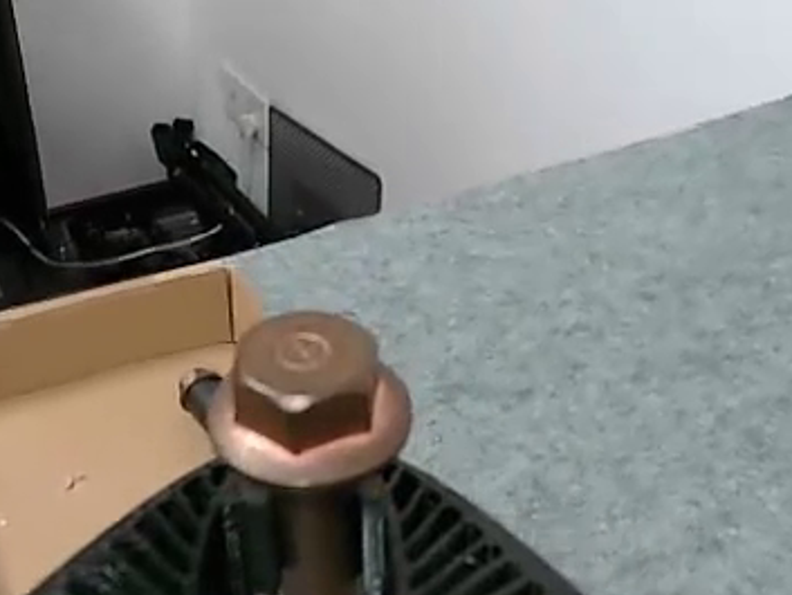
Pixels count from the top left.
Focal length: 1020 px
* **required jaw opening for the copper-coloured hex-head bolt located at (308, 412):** 24 mm
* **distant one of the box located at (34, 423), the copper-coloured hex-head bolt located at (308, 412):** the box
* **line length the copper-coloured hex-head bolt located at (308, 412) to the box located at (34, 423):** 352 mm
